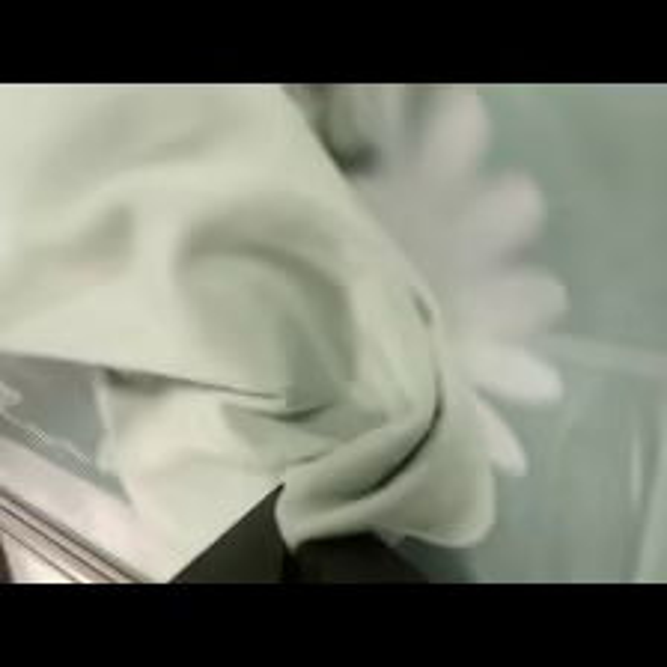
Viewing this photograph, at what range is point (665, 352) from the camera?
0.508ft

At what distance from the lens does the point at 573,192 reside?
0.152m

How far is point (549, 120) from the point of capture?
14.7 cm

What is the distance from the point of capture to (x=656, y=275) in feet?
0.485

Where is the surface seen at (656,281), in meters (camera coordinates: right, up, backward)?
(0.079, 0.019, -0.148)

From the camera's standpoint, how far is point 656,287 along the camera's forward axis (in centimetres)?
14.9

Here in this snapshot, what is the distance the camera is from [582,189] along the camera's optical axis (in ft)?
0.492

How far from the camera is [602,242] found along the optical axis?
0.501ft

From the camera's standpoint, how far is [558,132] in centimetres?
14.7

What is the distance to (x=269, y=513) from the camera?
168 mm
